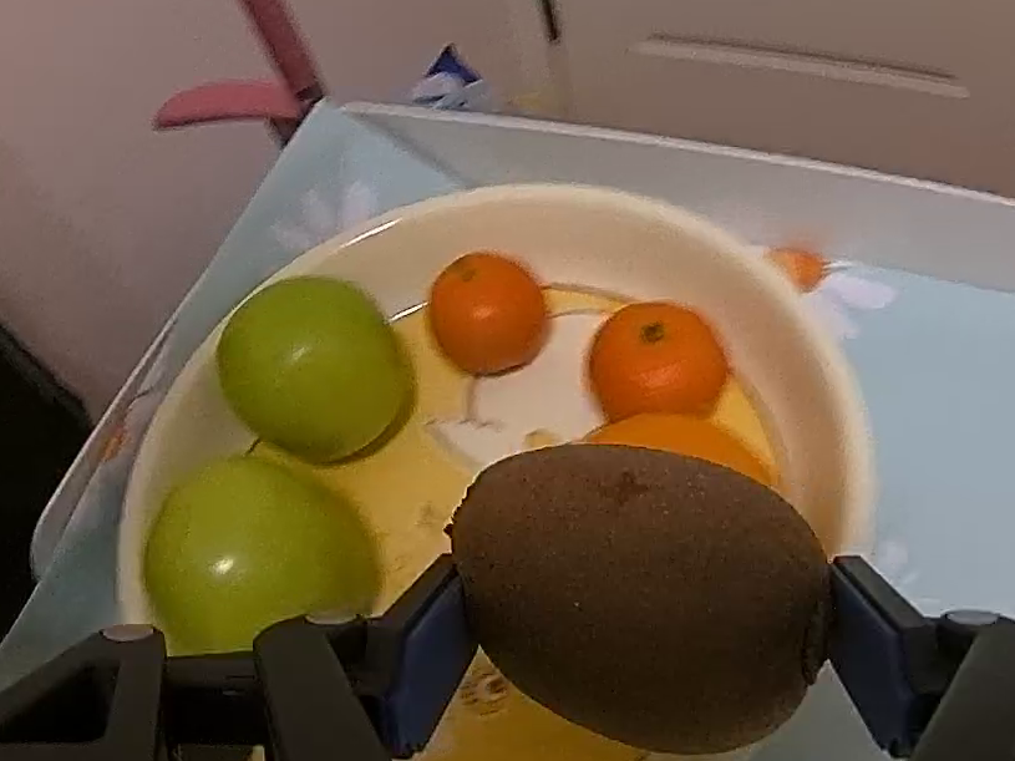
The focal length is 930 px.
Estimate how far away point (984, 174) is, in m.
1.304
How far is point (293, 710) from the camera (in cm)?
7.5
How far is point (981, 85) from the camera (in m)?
1.180
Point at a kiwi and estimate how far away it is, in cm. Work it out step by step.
Location: (648, 590)
Opposite edges: (462, 582), (826, 615)
Apparent size = √((826 − 462)² + (615 − 582)²) = 365 px
Actual size ≈ 5.1 cm
Depth = focal length × actual size / apparent size = 930 × 5.1 / 365 = 13.0 cm
